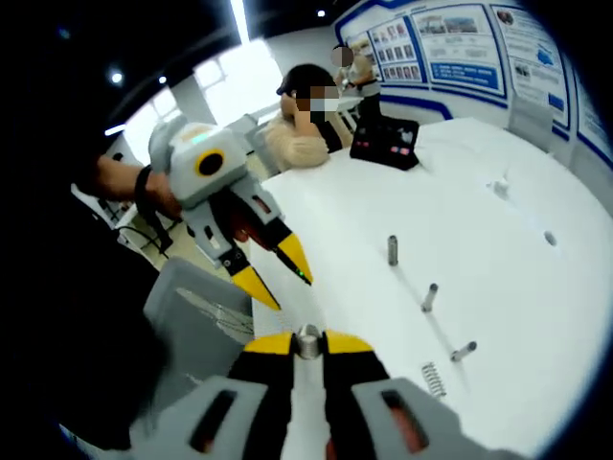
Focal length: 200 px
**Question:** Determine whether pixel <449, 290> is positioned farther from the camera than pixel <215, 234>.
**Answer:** yes

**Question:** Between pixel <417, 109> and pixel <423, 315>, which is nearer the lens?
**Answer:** pixel <423, 315>

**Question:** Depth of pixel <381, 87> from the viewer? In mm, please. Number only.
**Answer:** 2701

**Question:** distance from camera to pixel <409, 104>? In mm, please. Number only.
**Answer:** 2373

